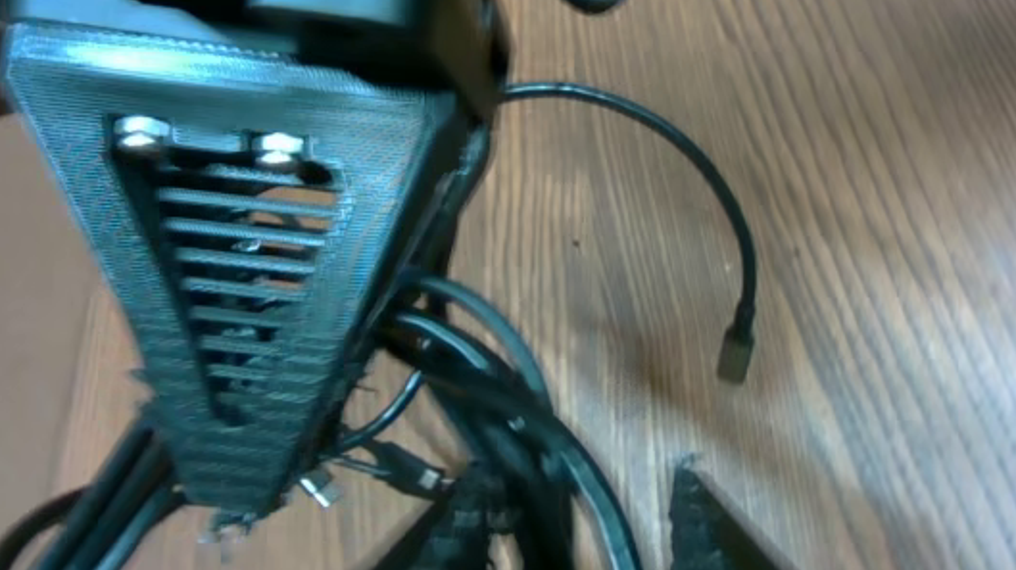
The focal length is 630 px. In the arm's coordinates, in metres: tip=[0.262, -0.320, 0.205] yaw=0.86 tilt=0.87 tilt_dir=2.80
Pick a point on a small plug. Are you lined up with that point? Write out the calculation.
Small plug: at (736, 352)
Where the gripper would land, going straight down: (772, 498)
Gap right in the picture ≈ -0.011 m
Gap up in the picture ≈ 0.067 m
Picture right, in the arm's axes = (cos(yaw), sin(yaw)) = (cos(0.86), sin(0.86)) = (0.652, 0.758)
Picture up, in the arm's axes = (-sin(yaw), cos(yaw)) = (-0.758, 0.652)
Move = gap right × picture right + gap up × picture up = -0.011 × (0.652, 0.758) + 0.067 × (-0.758, 0.652) = (-0.058, 0.035) m
Target = tip + move = (0.262, -0.320) + (-0.058, 0.035) = (0.204, -0.285) m
Length of the move = √((-0.058)² + 0.035²) = 0.068 m
Lined up (within 0.02 m)? 0.068 ≥ 0.02, so no
